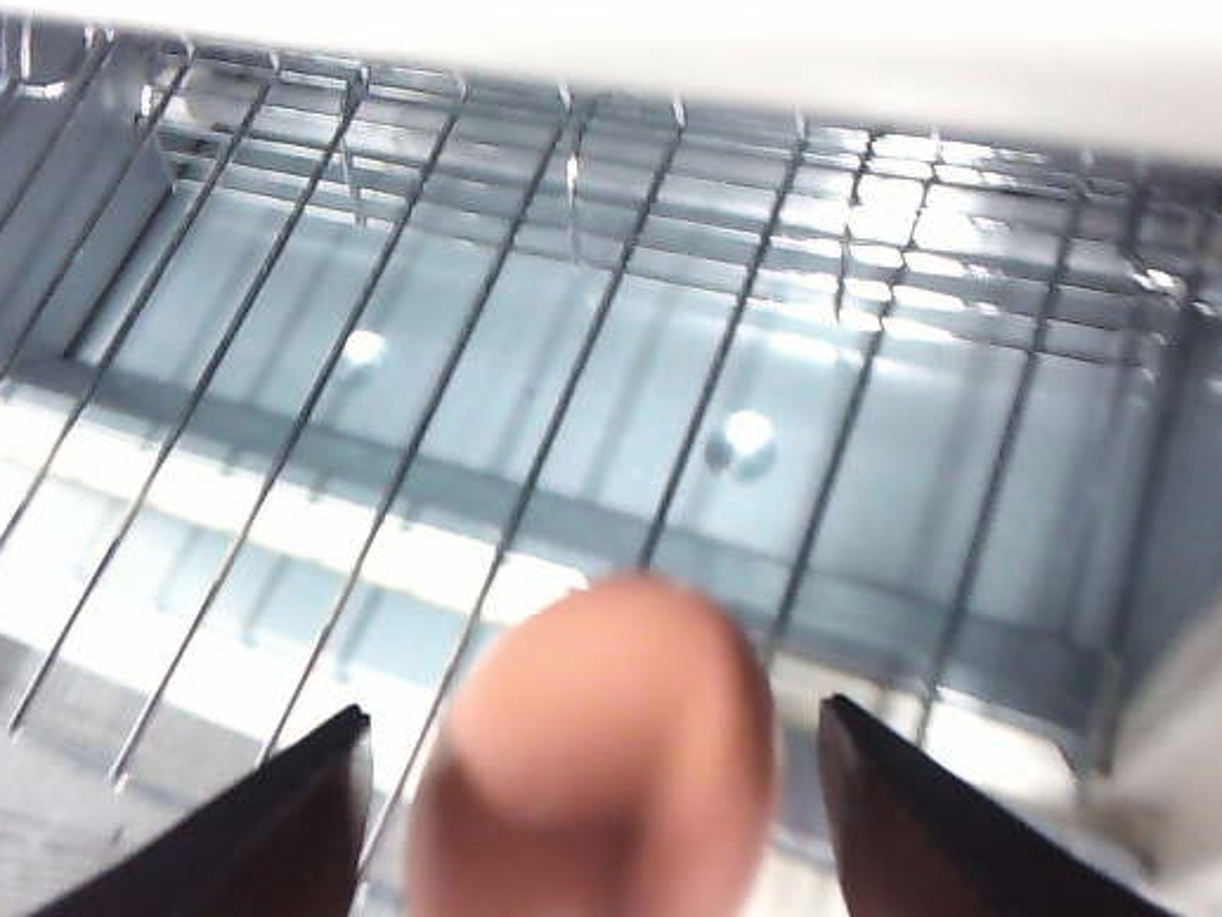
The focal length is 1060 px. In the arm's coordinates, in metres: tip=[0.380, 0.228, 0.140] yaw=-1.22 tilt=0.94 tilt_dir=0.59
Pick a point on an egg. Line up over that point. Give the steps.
Egg: pixel (599, 800)
Where the gripper would land: (601, 734)
Gap right in the picture ≈ 0.003 m
Gap up in the picture ≈ -0.010 m
Picture right, in the arm's axes = (cos(yaw), sin(yaw)) = (cos(-1.22), sin(-1.22)) = (0.344, -0.939)
Picture up, in the arm's axes = (-sin(yaw), cos(yaw)) = (0.939, 0.344)
Move = gap right · picture right + gap up · picture up = 0.003 · (0.344, -0.939) + (-0.010) · (0.939, 0.344) = (-0.008, -0.006) m
New position = tip + move = (0.380, 0.228) + (-0.008, -0.006) = (0.372, 0.222) m
Length of the move = √((-0.008)² + (-0.006)²) = 0.010 m
Lined up already (within 0.02 m)? 0.010 < 0.02, so yes
